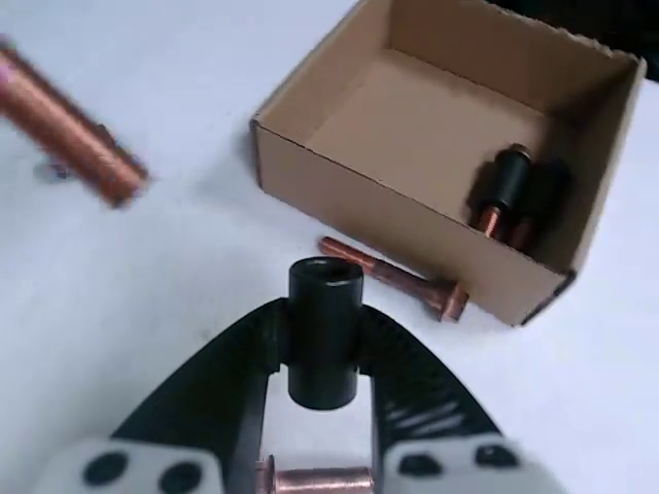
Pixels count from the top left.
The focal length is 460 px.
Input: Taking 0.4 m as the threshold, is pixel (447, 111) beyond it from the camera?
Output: No.
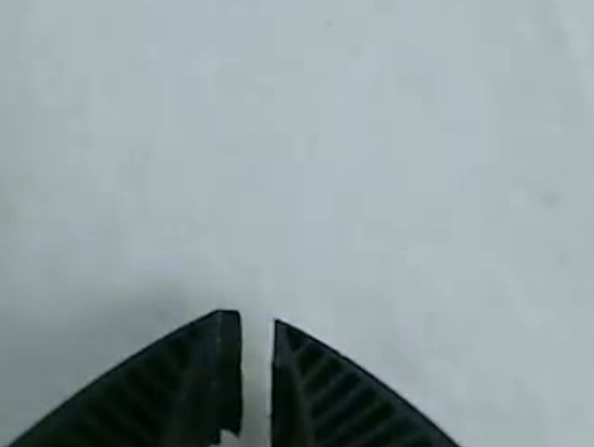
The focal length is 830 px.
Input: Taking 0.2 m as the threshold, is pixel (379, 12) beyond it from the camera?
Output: No.
